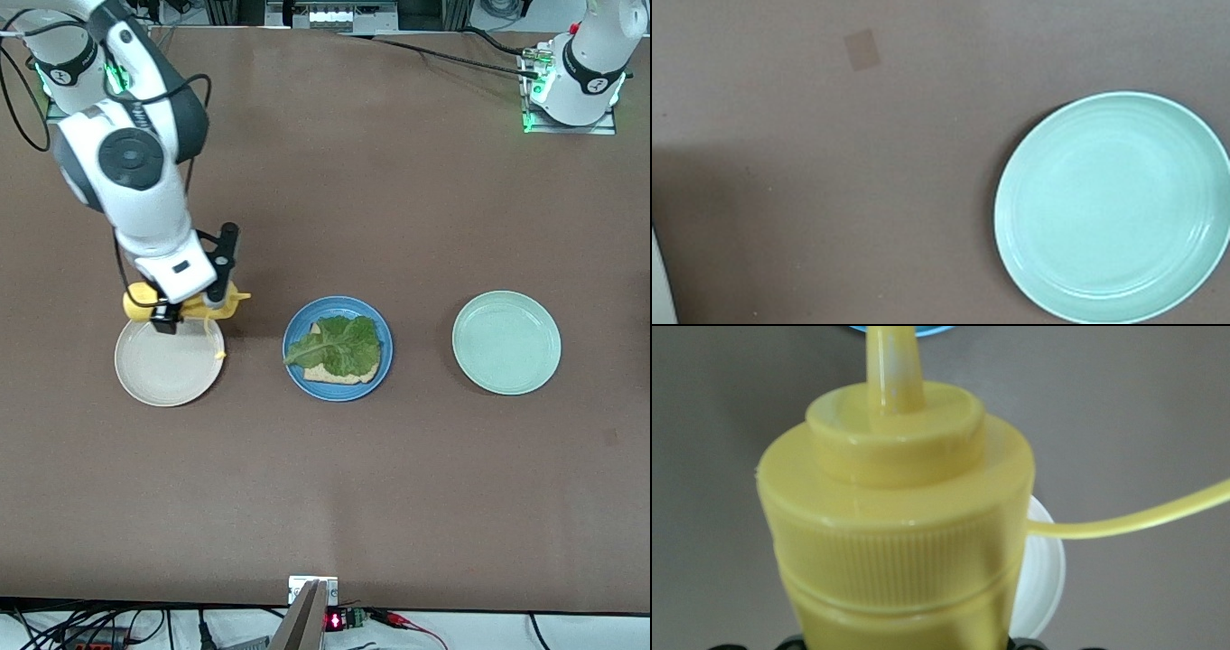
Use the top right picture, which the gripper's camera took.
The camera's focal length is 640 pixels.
To pick up the mint-green plate at (1118, 207), how wide is it across? Round it.
20 cm
